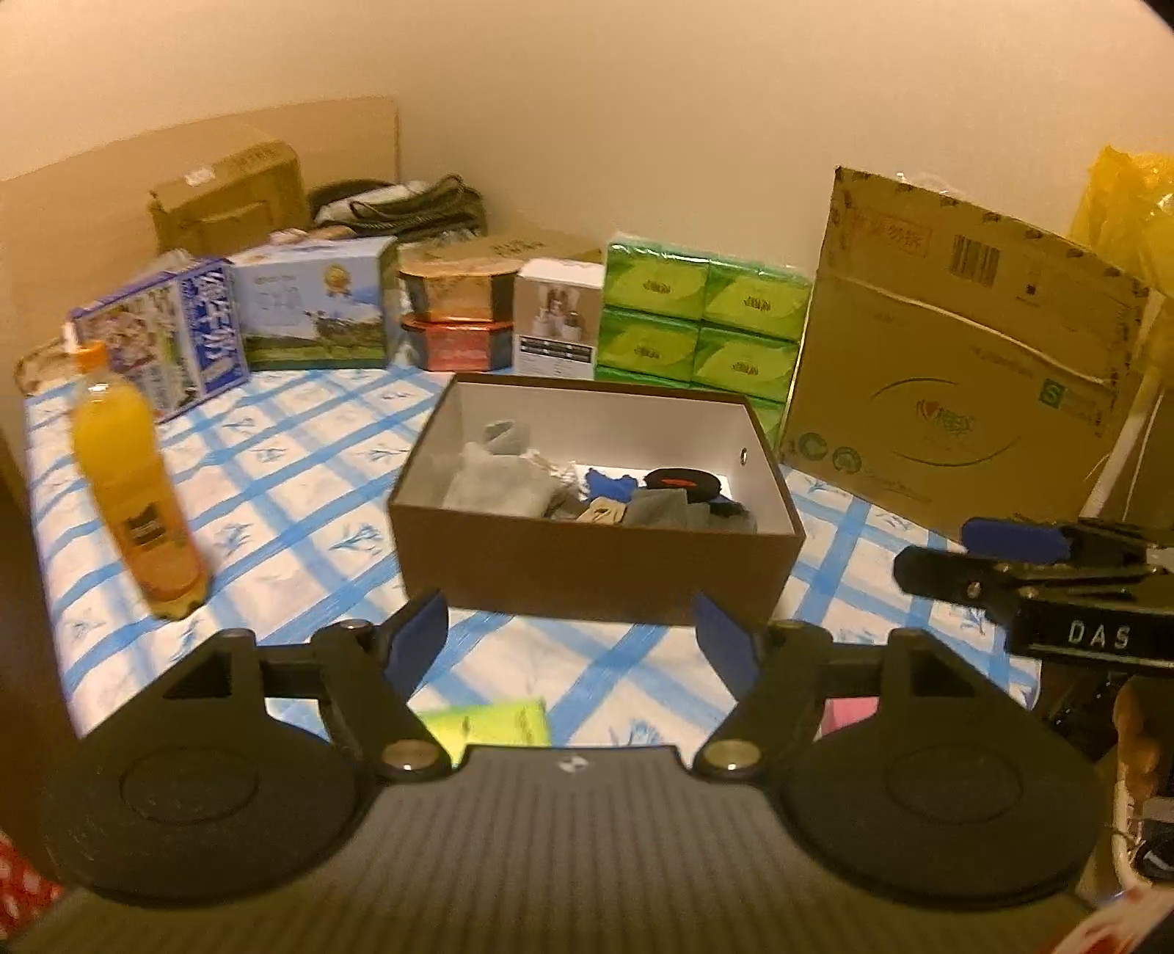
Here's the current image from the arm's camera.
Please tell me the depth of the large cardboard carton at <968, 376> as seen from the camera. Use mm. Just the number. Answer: 491
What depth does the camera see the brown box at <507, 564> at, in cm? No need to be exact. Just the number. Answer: 44
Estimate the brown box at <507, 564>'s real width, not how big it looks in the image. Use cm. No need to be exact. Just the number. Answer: 35
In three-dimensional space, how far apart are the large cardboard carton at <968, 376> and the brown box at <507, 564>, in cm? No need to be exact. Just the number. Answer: 53
